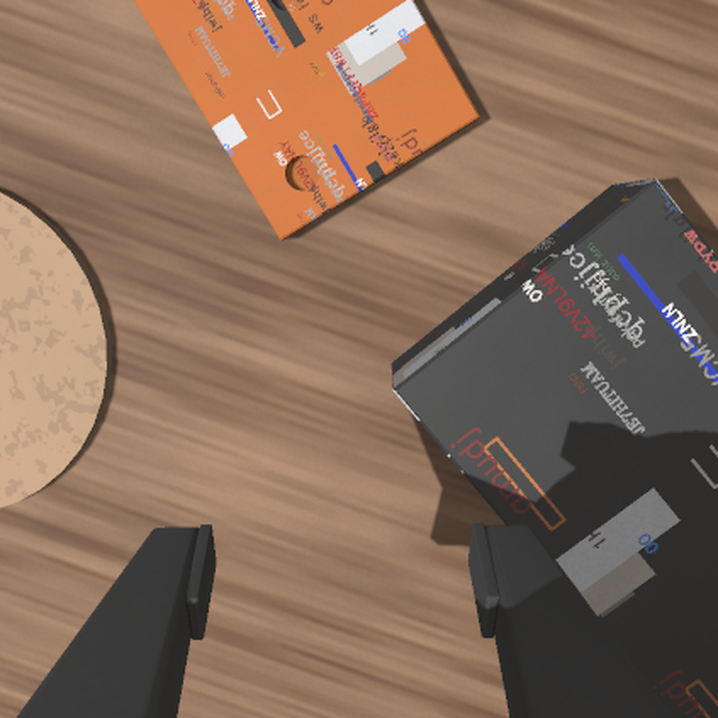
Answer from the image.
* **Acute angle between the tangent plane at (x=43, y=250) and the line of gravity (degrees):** 90 degrees
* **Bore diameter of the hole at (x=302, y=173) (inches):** 0.3 inches
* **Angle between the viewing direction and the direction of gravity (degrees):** 10 degrees
